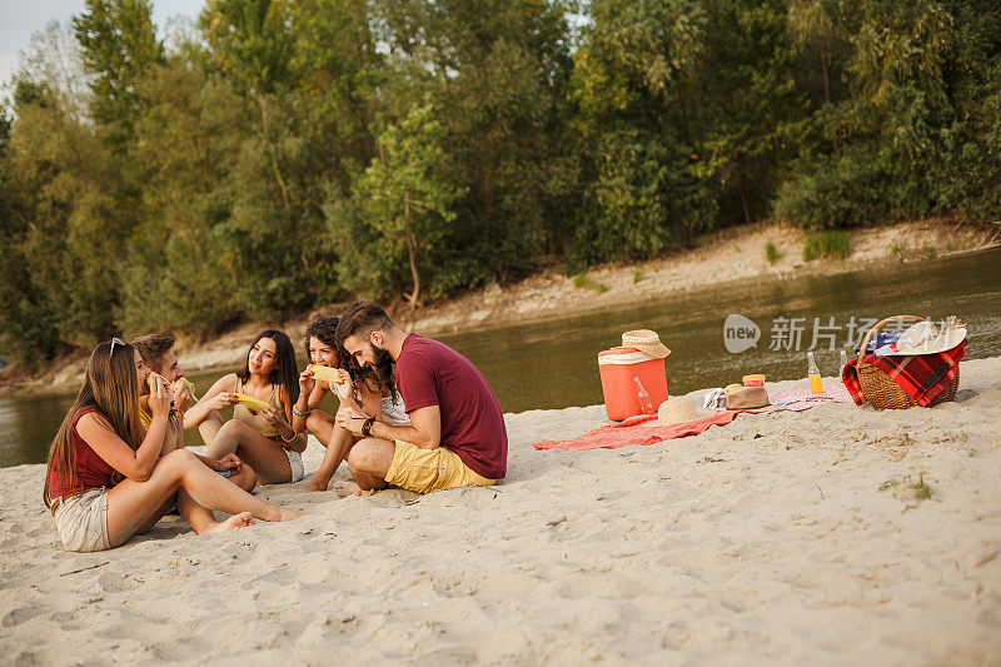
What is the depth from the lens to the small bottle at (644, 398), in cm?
666.0
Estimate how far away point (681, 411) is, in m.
6.031
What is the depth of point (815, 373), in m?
6.082
